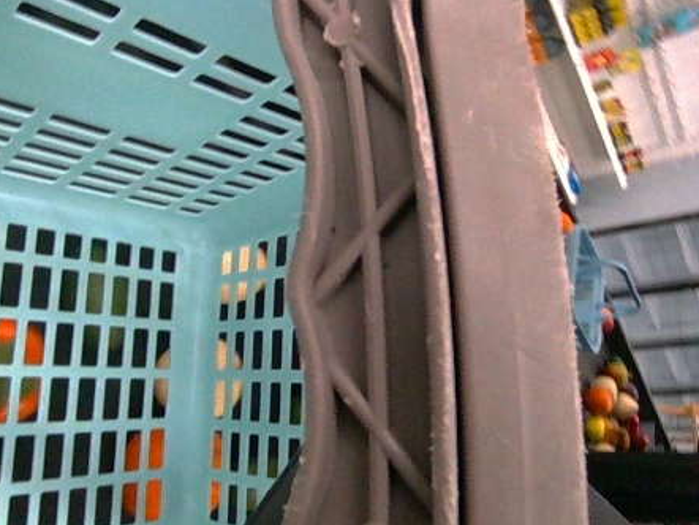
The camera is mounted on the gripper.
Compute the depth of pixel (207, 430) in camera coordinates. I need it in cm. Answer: 37.1 cm
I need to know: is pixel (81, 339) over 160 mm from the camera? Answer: Yes
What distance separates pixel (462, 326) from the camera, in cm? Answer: 7.3 cm
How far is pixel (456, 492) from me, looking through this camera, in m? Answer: 0.069 m
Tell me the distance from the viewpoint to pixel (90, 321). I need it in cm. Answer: 33.5 cm
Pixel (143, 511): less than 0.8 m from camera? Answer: Yes
